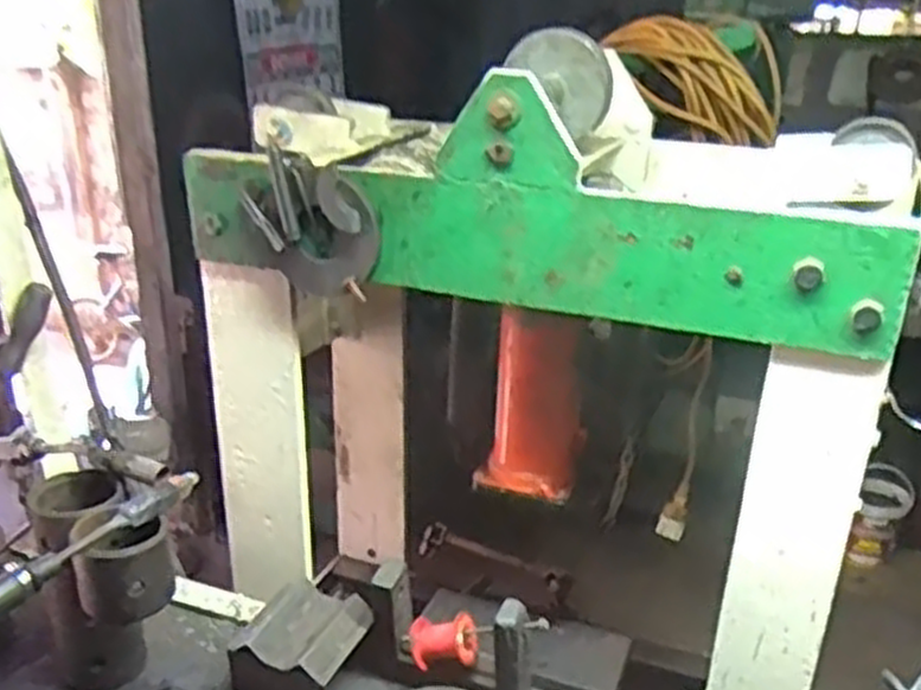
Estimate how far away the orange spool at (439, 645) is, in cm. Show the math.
Endpoints: (408, 640), (478, 640)
Real size ≈ 7.4 cm
Size in the image = 478 - 408 = 70 px
Focal length ≈ 920 px
Distance from the camera = focal length × real size / size in the image = 920 × 7.4 / 70 = 97.3 cm
